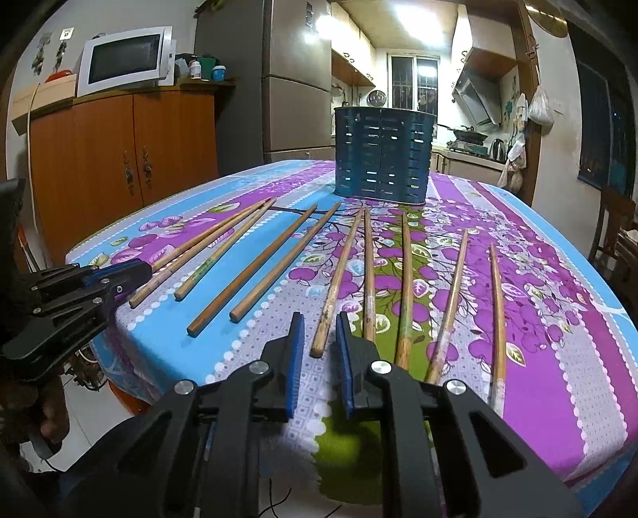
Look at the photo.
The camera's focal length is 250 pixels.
Need the farther of the spot at pixel x=180, y=260 and the spot at pixel x=231, y=126 from the camera.
The spot at pixel x=231, y=126.
How far is the spot at pixel x=434, y=293 from where the picture was taken?
Approx. 15.9 cm.
Give me the range from the camera to the spot at pixel x=309, y=155.
Approx. 118.9 cm.
